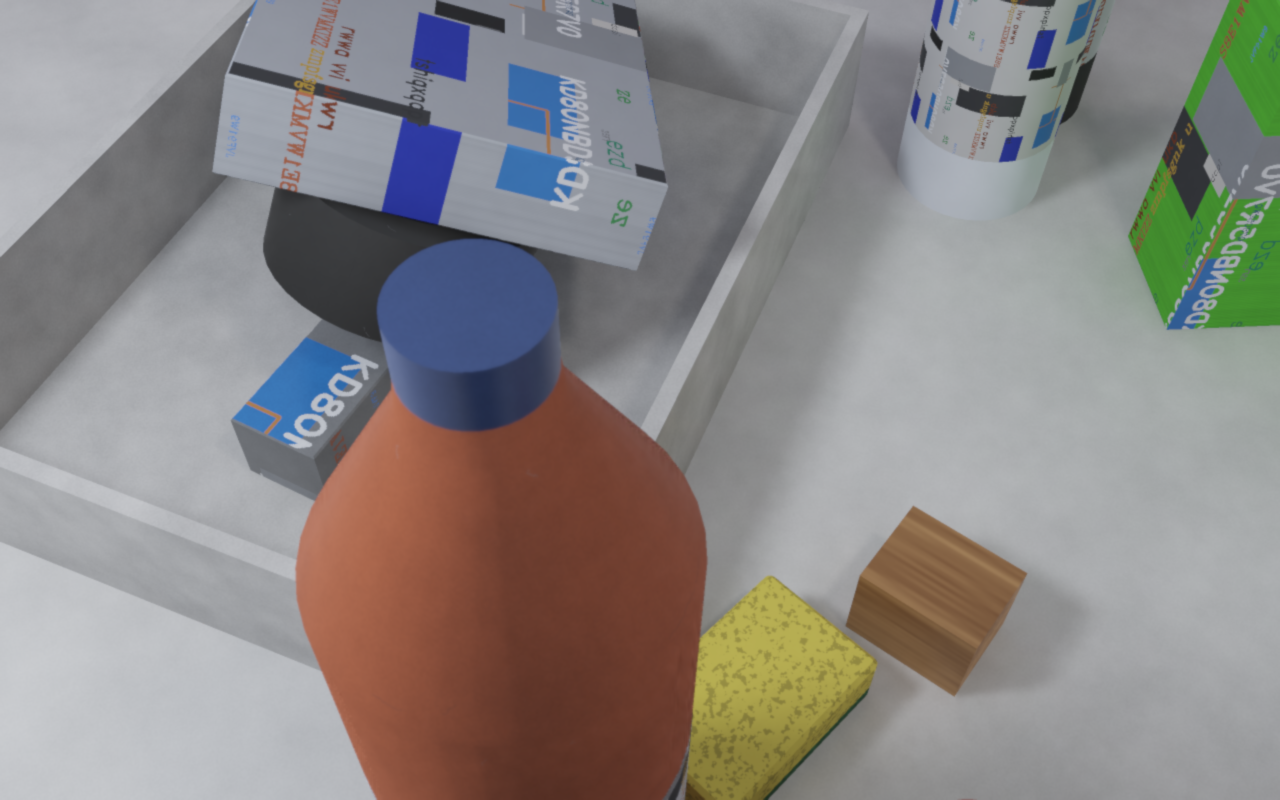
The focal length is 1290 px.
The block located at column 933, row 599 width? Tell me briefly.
Somewhere near 0.053 m.

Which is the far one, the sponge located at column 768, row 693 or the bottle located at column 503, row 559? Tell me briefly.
Looks like the sponge.

